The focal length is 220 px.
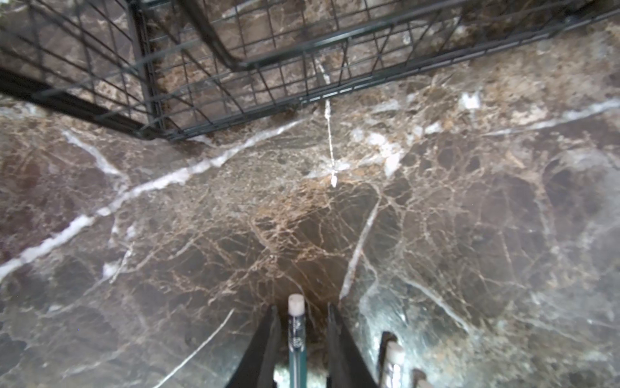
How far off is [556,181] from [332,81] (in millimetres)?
101

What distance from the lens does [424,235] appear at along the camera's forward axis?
0.302 feet

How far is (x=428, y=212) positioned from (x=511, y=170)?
0.04 metres

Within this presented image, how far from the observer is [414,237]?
0.303 ft

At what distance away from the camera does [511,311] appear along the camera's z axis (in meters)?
0.09

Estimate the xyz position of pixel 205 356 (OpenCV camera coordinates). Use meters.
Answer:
(-0.043, 0.067, 0.096)

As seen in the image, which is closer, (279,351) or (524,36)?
(279,351)

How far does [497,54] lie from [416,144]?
1.88 inches

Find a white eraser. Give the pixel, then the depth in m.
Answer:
(296,305), 0.091 m

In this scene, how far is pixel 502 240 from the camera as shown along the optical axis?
9.1 centimetres

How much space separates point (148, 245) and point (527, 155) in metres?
0.17

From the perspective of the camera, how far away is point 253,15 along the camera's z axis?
9.2 centimetres

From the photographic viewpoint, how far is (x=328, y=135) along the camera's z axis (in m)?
0.09

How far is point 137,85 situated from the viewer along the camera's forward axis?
3.75 inches

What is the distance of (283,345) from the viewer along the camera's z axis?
7.0cm

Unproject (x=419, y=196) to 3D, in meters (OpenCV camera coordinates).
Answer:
(0.050, 0.001, 0.092)

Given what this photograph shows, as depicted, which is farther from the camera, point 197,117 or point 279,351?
point 197,117

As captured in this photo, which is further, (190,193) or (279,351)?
(190,193)
